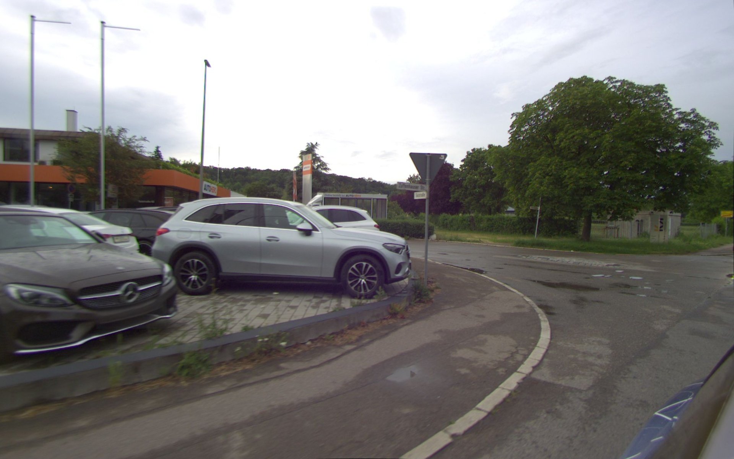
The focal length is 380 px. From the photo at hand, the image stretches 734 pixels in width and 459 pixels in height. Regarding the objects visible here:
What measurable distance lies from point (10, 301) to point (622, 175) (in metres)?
25.6

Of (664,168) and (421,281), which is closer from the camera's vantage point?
(421,281)

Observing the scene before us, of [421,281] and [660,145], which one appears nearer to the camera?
[421,281]

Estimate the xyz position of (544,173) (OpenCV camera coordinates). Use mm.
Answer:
(10517, -2831, 21840)

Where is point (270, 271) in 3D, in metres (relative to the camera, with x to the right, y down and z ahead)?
(-1.55, 0.75, 6.38)

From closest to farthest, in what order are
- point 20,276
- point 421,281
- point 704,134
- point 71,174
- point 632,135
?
1. point 20,276
2. point 421,281
3. point 704,134
4. point 632,135
5. point 71,174

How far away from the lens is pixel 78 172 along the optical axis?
25.1 m

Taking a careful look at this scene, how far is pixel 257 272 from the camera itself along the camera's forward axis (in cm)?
641

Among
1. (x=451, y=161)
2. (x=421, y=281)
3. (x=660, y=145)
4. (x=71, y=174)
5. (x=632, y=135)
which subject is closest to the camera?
(x=421, y=281)

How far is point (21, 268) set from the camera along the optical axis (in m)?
3.55

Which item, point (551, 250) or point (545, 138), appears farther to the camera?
point (545, 138)

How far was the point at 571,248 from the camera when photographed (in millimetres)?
20814

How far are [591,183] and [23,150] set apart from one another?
40.7 meters

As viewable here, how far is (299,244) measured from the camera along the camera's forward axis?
634cm

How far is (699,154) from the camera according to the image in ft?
61.8

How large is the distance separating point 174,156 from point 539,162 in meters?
44.0

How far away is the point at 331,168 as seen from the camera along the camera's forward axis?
65651mm

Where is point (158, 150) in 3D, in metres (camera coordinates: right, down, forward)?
(-17.09, -6.07, 31.85)

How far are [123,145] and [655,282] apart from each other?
99.4 feet

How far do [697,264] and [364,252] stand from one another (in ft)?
48.4

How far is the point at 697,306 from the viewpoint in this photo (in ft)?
23.3

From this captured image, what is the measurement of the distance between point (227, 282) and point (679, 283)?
1113cm

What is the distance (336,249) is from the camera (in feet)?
20.7
